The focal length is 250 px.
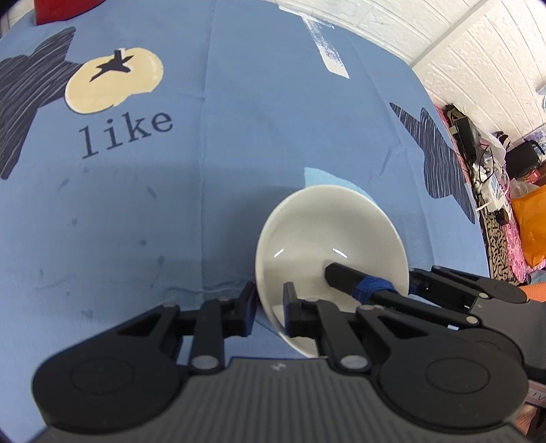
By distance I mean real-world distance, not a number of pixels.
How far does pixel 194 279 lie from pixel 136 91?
0.175 m

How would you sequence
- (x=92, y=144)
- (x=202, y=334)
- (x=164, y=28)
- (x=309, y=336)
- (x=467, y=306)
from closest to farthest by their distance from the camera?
1. (x=202, y=334)
2. (x=309, y=336)
3. (x=467, y=306)
4. (x=92, y=144)
5. (x=164, y=28)

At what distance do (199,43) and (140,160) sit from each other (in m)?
0.172

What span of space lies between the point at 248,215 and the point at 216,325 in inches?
4.62

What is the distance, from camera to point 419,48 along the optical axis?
429 mm

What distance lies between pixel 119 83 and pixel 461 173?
519 millimetres

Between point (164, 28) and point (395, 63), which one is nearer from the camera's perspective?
point (164, 28)

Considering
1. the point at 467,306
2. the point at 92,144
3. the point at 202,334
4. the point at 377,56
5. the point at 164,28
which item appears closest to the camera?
the point at 202,334

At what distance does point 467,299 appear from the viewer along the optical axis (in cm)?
12.8

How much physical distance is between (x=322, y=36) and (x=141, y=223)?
401 mm

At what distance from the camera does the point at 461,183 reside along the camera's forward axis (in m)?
0.360

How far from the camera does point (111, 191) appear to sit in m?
0.151

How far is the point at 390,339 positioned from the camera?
0.066 metres

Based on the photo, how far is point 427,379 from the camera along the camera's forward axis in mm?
47

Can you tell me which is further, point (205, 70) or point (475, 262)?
point (475, 262)

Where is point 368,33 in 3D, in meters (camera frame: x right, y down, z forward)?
(0.187, -0.417, 0.407)

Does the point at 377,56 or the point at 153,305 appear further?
the point at 377,56

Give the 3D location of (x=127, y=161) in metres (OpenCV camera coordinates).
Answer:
(-0.115, -0.049, 0.161)

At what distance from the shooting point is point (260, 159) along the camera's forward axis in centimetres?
20.7

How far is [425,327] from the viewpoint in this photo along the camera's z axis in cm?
7.3

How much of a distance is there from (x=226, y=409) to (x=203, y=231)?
14.0 centimetres

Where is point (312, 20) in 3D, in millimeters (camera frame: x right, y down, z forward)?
(56, -381, 353)

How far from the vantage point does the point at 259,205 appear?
194 millimetres
